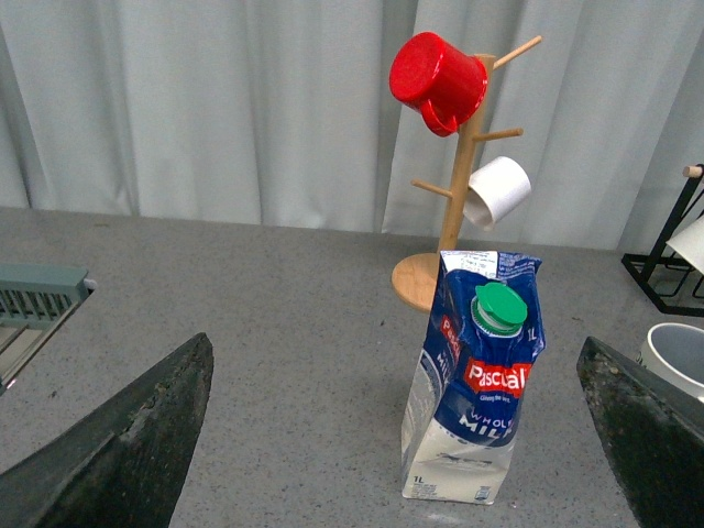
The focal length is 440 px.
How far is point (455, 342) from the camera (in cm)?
26.3
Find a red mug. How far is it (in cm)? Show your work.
Location: (436, 79)
Opposite edges: (402, 47), (473, 111)
Size in pixels = sqrt((473 - 402)**2 + (111 - 47)**2) = 96 px
Real size ~ 9.2 cm
Distance from the camera = focal length * real size / size in pixels = 440 * 9.2 / 96 = 42.2 cm
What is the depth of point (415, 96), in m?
0.403
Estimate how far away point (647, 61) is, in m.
0.557
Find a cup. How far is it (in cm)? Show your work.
Location: (499, 186)
Opposite edges: (476, 172), (510, 210)
Size in pixels = sqrt((510 - 476)**2 + (210 - 172)**2) = 51 px
Real size ~ 6.2 cm
Distance from the camera = focal length * real size / size in pixels = 440 * 6.2 / 51 = 53.5 cm
